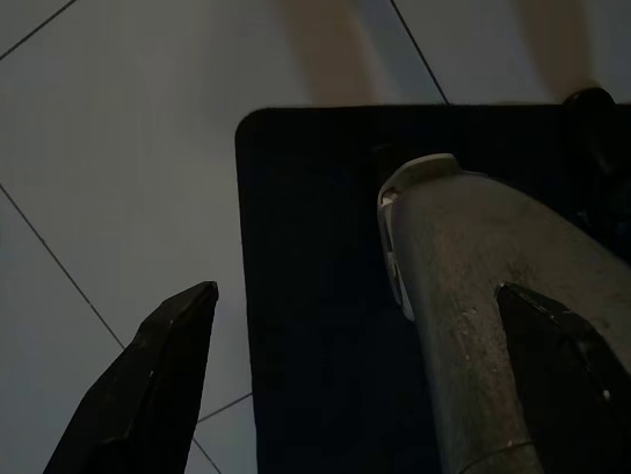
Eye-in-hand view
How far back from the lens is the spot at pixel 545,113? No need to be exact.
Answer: 59 cm
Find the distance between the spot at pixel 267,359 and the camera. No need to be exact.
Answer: 64 cm
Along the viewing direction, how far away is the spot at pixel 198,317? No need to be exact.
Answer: 10 cm
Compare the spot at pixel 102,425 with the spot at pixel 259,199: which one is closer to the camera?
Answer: The spot at pixel 102,425
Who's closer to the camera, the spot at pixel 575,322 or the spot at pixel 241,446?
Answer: The spot at pixel 575,322
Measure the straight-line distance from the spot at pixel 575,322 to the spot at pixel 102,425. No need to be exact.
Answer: 8 cm
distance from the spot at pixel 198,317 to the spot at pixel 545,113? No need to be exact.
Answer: 62 cm
